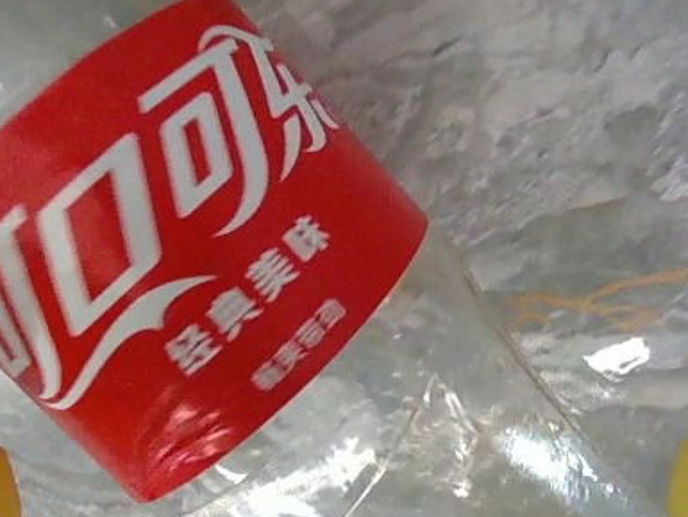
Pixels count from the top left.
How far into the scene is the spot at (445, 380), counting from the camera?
I'd estimate 14.8 centimetres.

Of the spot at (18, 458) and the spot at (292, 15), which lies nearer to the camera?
The spot at (292, 15) sits closer.

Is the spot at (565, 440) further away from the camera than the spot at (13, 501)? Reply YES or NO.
YES

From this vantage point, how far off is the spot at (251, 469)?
The spot at (251, 469) sits about 15.7 centimetres away.

